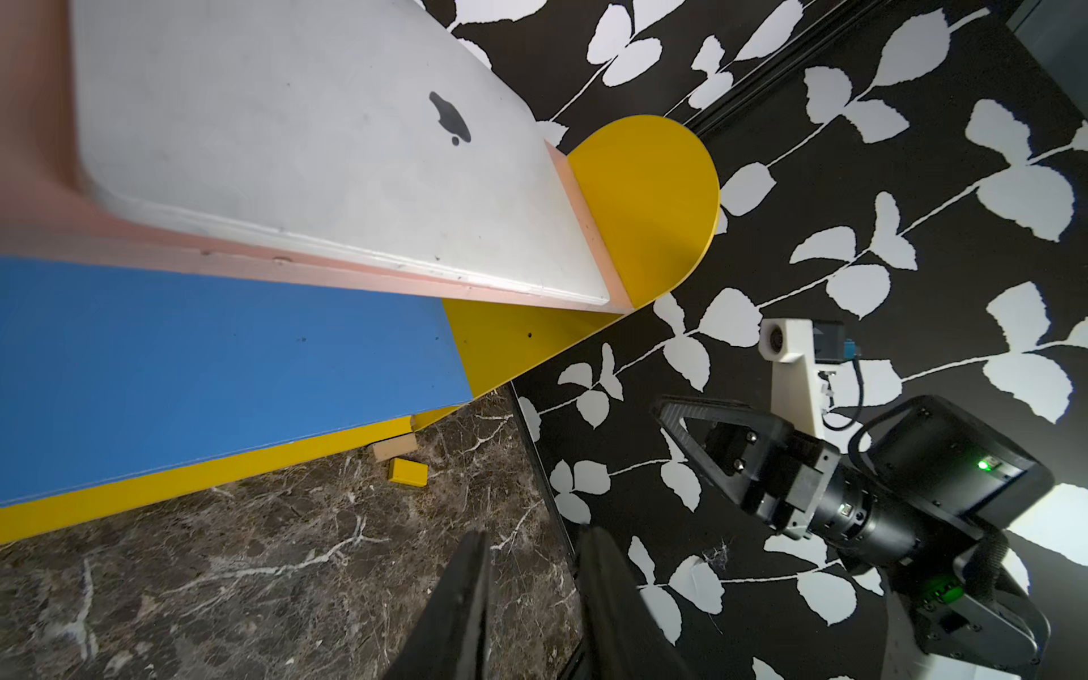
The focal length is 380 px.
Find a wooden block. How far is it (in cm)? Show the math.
Position in the image: (402, 445)
Opposite edges: (374, 453), (416, 441)
Size in the image = sqrt((416 - 374)^2 + (453 - 441)^2) = 44 px
True size: about 6.4 cm
Depth = focal length * true size / size in the image = 380 * 6.4 / 44 = 55.3 cm
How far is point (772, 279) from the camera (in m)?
0.668
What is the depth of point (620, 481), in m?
0.825
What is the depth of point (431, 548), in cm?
56.3
